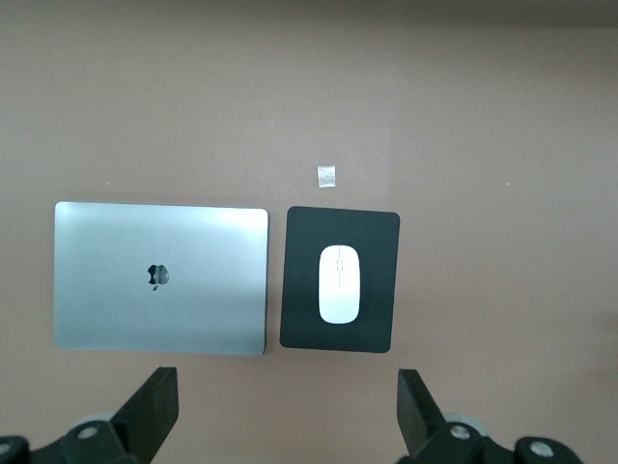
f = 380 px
Prompt: Tell me if the tool tip is pointed at the small tape square at (326,179) with no more than 5 centimetres of miss. Answer yes or no.
Response: no

Prompt: Depth of the small tape square at (326,179) from the viewer? (Unit: cm) Answer in a sentence.
Response: The estimated depth of the small tape square at (326,179) from the camera is 53.3 centimetres.

Prompt: What's the forward offset of the white mouse at (340,268) from the fingertips along the tool axis? (Unit: cm) Answer in a sentence.
Response: Projected onto the approach axis, the distance from the fingertips to the white mouse at (340,268) comes to 36.8 centimetres.

Prompt: Verify: TCP axis passes within 4 centimetres of the white mouse at (340,268). Answer yes or no.
Response: no

Prompt: Is the silver laptop at (151,277) on the left or right of the gripper as seen in the photo? Answer in a sentence.
Response: Relative to my fingers, the silver laptop at (151,277) is on my left.

Prompt: how far ahead of the gripper tips is the silver laptop at (151,277) along its axis
(Unit: cm) Answer in a sentence.
Response: Measured along the approach axis, the fingertips are short of the silver laptop at (151,277) by 35.9 centimetres.

